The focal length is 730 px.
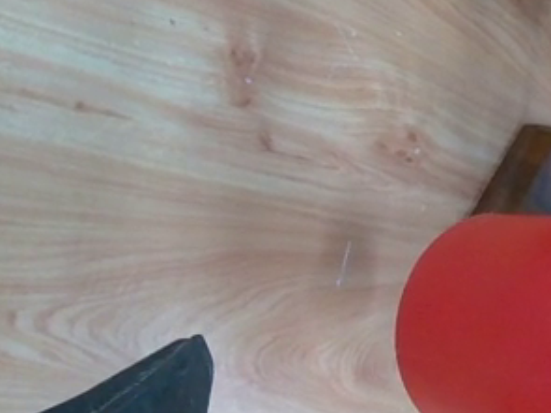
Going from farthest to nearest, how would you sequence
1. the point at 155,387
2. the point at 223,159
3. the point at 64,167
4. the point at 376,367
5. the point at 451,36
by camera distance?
the point at 451,36 > the point at 376,367 > the point at 223,159 > the point at 64,167 > the point at 155,387

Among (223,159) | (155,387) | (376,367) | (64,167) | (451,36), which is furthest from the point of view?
(451,36)

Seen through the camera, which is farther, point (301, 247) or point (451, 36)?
point (451, 36)

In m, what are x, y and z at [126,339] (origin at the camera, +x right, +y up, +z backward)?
(-0.058, -0.052, -0.295)

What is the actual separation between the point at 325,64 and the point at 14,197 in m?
0.144

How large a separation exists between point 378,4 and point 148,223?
0.497ft

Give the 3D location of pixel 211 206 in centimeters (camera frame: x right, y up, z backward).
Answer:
(-2.5, -0.1, -31.3)

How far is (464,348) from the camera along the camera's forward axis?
211 millimetres

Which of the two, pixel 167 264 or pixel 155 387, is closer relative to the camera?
pixel 155 387

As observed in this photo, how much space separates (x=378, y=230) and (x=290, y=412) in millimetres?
94

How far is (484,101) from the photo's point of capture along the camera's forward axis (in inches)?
14.93

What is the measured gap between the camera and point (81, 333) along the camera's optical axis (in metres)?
0.288

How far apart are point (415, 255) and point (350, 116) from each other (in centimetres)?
7.5

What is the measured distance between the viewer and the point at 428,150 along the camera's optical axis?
0.363 meters

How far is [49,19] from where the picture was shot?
0.948ft

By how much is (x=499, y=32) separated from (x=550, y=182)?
84mm

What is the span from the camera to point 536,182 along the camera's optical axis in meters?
0.376

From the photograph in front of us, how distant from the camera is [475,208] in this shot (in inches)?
14.75

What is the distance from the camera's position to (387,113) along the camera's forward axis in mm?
352

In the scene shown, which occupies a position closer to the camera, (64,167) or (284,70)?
(64,167)

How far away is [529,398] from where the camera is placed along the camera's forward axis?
0.193 m

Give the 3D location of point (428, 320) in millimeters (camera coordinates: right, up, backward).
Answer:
(48, -36, -224)

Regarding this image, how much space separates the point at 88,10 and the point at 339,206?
0.130 metres
